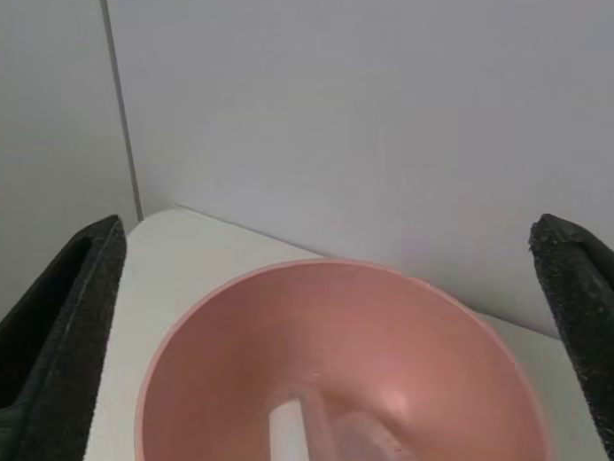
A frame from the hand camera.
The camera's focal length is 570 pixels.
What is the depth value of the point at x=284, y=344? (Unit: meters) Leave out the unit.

0.276

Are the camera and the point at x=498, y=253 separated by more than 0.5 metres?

no

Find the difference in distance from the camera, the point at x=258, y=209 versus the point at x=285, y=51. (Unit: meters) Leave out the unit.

0.080

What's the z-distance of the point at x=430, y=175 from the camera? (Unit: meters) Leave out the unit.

0.297

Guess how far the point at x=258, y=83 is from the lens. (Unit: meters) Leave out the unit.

0.295

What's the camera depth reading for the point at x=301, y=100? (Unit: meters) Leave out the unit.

0.293

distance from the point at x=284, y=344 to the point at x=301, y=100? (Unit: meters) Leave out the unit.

0.122

